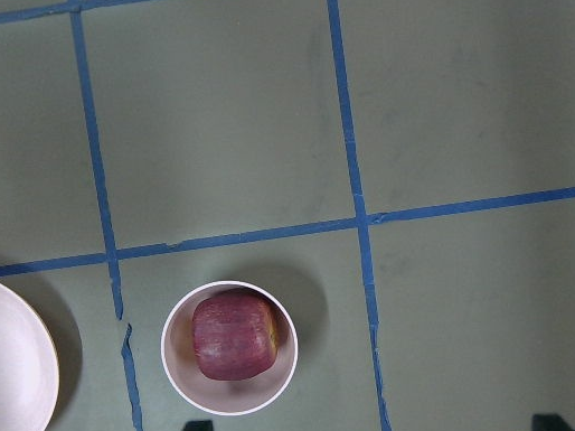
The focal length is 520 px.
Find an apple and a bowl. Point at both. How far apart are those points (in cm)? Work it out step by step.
Apple: at (235, 340), depth ≈ 46.1 cm
Bowl: at (225, 397), depth ≈ 49.4 cm
Difference in the image plane ≈ 6.2 cm
Depth difference = 49.4 − 46.1 = 3.3 cm
Straight-line distance = √(difference in the image plane² + depth difference²) = √(6.2² + 3.3²) = 7.0 cm
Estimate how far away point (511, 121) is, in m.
0.496
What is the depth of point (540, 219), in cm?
50.5
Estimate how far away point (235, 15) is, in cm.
48.5
